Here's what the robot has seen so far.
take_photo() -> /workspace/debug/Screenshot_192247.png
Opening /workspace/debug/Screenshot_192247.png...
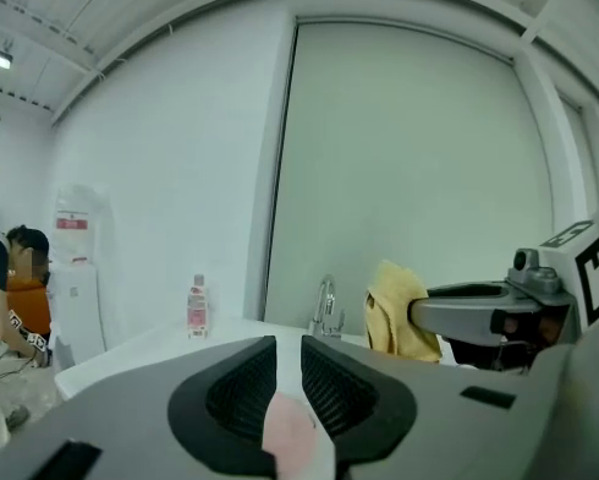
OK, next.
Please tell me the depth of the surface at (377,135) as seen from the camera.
0.714 m

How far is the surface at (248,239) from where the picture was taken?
0.615 m

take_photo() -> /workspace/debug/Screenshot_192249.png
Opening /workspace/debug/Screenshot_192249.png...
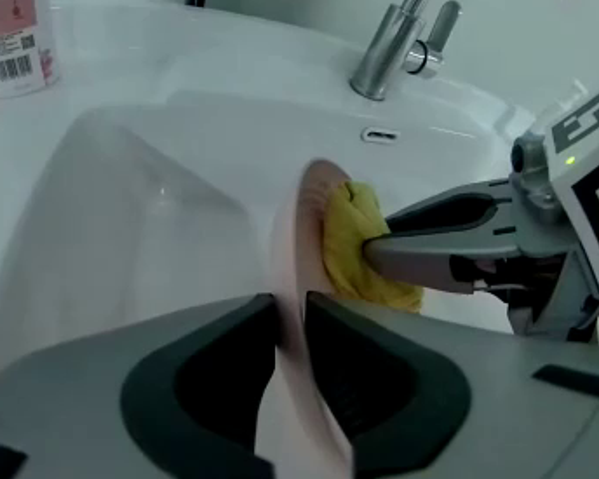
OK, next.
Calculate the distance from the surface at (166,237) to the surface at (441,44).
0.388 m

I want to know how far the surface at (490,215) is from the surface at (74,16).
0.395 m

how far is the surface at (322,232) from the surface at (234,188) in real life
0.125 m

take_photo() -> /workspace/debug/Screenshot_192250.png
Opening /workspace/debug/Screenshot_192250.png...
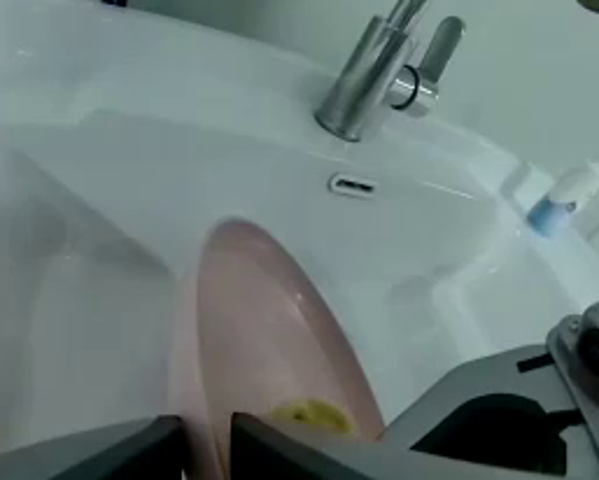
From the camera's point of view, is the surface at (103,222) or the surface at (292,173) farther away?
the surface at (292,173)

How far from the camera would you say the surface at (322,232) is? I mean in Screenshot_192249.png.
0.196 m

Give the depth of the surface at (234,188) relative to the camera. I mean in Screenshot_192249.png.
0.272 m

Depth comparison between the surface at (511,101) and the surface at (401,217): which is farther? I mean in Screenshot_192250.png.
the surface at (511,101)

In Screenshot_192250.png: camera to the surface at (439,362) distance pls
0.400 m

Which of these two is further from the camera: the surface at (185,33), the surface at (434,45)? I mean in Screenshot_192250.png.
the surface at (434,45)

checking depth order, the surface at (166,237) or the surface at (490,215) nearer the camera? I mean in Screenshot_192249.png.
the surface at (490,215)

